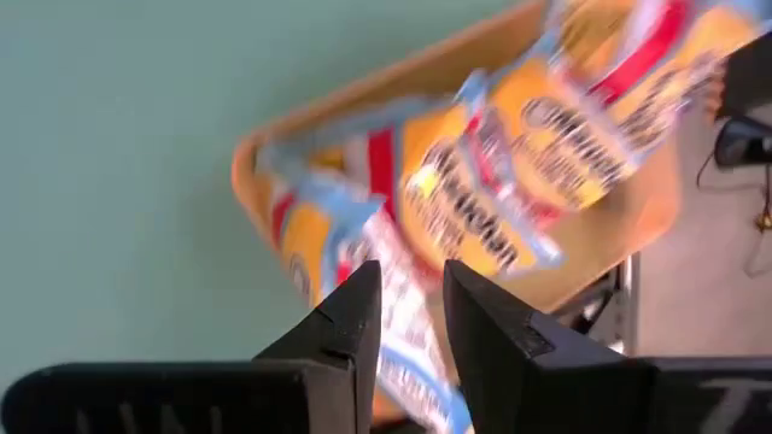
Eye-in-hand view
* **the packet @ (328, 222) horizontal side vs hand:** left
* **depth of the packet @ (328, 222) (inches):** 7
